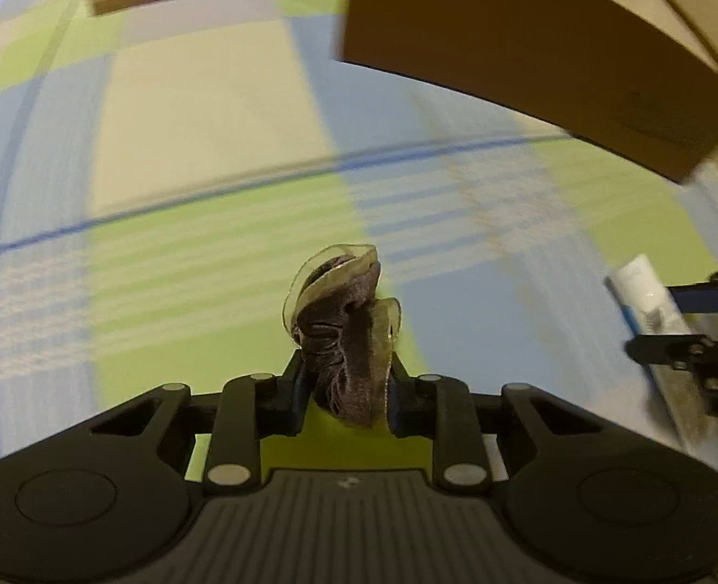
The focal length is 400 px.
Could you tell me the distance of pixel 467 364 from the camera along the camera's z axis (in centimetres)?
18.5

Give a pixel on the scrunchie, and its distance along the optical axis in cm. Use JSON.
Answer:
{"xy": [345, 345], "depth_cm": 13.7}

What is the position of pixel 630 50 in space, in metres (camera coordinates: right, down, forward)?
(0.186, -0.158, 0.189)

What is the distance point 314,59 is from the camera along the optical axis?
256mm

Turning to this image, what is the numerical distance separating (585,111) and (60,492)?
34.7cm

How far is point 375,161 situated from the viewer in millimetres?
225

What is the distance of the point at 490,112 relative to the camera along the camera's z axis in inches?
10.37

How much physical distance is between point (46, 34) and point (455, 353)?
43.9cm

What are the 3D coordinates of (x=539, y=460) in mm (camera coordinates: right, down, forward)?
(33, 31, 63)

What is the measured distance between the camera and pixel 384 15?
0.719ft

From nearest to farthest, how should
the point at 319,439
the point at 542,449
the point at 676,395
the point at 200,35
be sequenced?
the point at 542,449
the point at 319,439
the point at 676,395
the point at 200,35

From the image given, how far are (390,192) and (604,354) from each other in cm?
15.4

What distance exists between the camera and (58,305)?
0.16 meters

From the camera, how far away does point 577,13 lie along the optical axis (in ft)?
0.59

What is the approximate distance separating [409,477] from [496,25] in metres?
0.26

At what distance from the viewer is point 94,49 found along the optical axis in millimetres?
233

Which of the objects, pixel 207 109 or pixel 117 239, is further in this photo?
pixel 207 109

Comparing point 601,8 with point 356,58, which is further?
point 356,58
